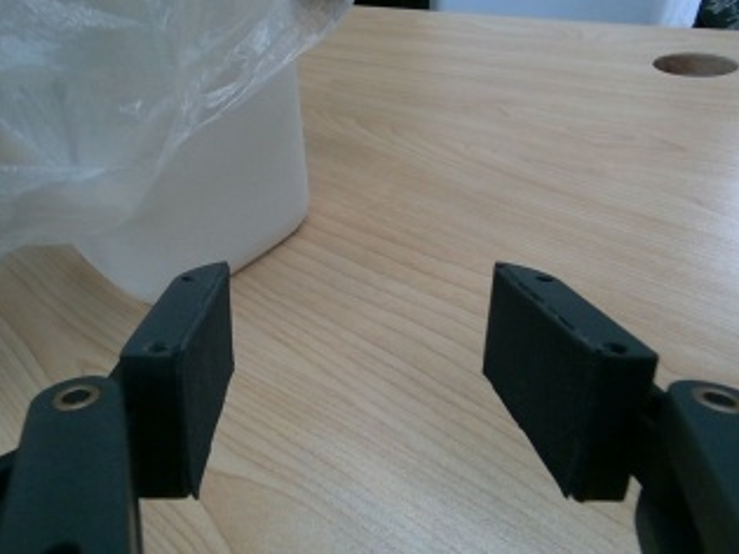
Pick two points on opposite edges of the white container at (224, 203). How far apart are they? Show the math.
True size ≈ 10.2 cm
Edge pixels: (110, 278), (301, 141)
Size in the image = √((301 - 110)² + (278 - 141)²) = 235 px
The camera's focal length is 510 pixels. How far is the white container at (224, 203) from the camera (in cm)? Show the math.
Depth = focal length × true size / size in the image = 510 × 10.2 / 235 = 22.1 cm
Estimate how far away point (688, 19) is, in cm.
180.2
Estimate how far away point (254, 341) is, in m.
0.200
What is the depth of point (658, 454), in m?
0.067
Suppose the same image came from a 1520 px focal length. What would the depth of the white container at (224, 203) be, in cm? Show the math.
Depth = focal length × true size / size in the image = 1520 × 10.2 / 235 = 66.0 cm
